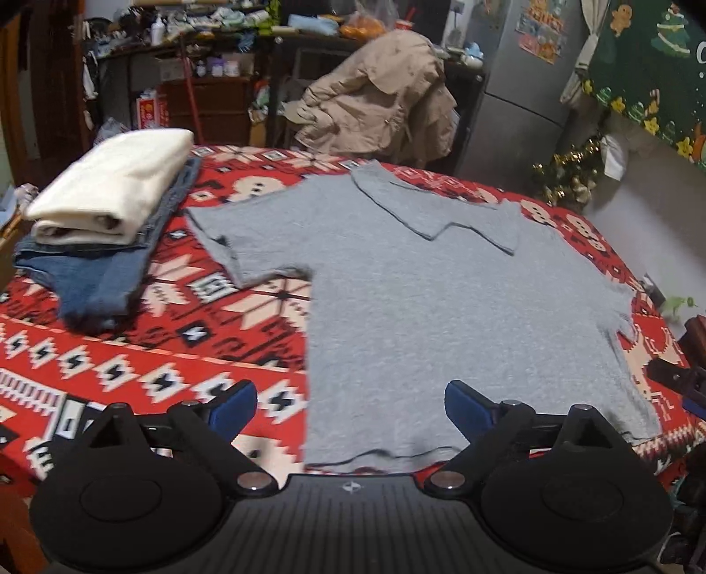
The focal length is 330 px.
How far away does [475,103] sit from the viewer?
4.155 feet

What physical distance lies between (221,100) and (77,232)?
1531 millimetres

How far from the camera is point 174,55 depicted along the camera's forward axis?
3.778 ft

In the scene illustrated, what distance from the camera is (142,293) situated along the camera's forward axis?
25.3 cm

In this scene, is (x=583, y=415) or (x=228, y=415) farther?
(x=228, y=415)

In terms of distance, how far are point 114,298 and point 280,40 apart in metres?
1.446

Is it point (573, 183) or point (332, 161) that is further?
point (573, 183)

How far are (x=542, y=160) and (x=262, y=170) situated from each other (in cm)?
161.3

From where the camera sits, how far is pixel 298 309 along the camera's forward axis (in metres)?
0.276

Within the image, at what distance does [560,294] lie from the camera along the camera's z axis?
0.360 meters

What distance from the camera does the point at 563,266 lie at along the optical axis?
0.408 meters

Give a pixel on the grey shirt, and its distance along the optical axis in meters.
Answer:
[441, 308], 0.304 meters

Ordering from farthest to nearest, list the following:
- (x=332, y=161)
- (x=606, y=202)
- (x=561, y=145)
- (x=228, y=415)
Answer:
(x=561, y=145)
(x=606, y=202)
(x=332, y=161)
(x=228, y=415)

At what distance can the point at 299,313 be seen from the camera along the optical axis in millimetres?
274

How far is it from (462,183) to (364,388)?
481 millimetres

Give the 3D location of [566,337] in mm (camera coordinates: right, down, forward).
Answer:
(237, 32, 307)

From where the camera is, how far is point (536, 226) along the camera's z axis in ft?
1.581

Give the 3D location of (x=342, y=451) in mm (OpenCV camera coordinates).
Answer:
(-6, 90, 193)
